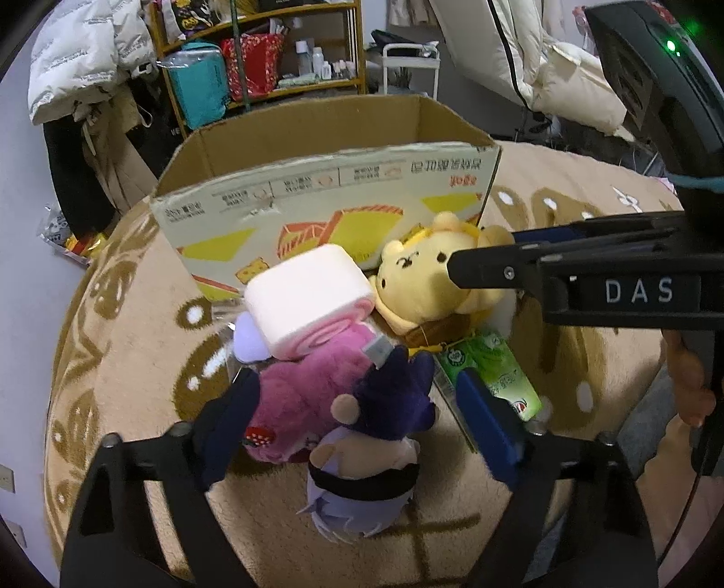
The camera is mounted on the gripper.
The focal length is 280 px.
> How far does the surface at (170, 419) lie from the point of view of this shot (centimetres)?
The surface at (170, 419) appears at a camera distance of 16.3 centimetres.
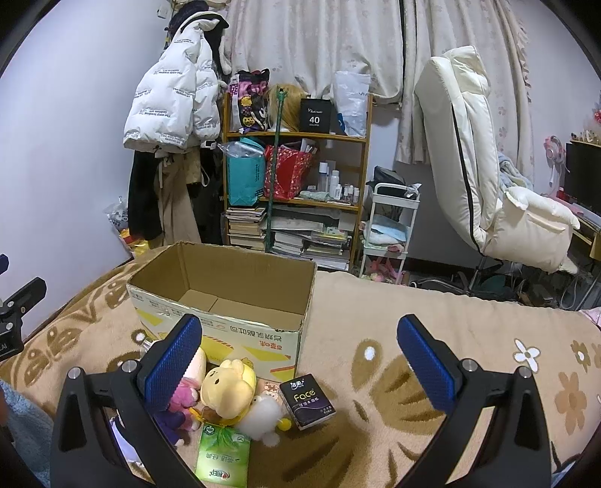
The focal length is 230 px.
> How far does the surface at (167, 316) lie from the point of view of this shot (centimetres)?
The surface at (167, 316) appears at a camera distance of 25.1 centimetres.
